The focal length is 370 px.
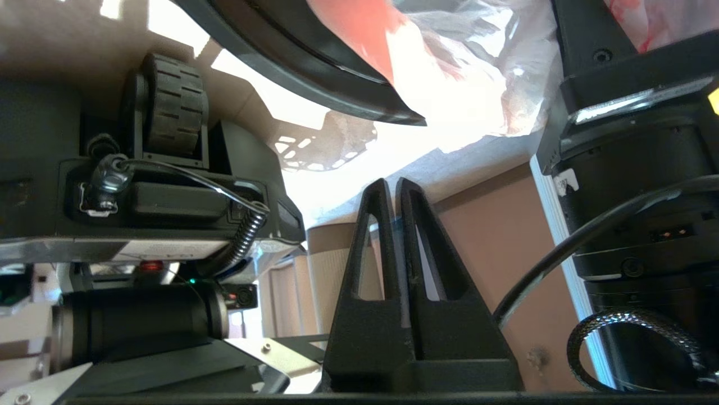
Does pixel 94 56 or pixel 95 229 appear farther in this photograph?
pixel 94 56

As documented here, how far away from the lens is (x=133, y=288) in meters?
0.45

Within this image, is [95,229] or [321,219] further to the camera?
[321,219]

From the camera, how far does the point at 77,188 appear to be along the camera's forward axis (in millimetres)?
344

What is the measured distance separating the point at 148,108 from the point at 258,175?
169 millimetres

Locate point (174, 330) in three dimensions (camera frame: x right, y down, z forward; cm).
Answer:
(-22.8, 15.0, 44.7)

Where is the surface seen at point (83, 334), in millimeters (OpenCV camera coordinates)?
(-296, 136, 387)

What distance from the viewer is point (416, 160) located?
0.93m

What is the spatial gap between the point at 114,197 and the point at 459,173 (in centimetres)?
88.0

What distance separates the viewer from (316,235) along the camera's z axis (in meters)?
1.49

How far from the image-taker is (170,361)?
40.1cm

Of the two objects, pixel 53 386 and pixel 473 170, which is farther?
pixel 473 170

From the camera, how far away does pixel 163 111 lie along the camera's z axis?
1.364 ft

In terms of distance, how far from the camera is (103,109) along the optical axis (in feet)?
1.61

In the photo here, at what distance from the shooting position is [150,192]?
368 millimetres

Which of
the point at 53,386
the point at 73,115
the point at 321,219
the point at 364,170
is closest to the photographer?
the point at 53,386

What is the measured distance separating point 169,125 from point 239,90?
156mm

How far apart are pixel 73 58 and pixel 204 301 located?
335mm

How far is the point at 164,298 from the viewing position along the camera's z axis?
457 mm

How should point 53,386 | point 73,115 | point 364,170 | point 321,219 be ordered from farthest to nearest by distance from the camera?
1. point 321,219
2. point 364,170
3. point 73,115
4. point 53,386

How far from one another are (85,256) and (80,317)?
0.235ft

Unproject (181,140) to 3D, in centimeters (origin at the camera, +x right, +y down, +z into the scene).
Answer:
(-21.6, -8.0, 43.7)

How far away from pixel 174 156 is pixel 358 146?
0.44 meters
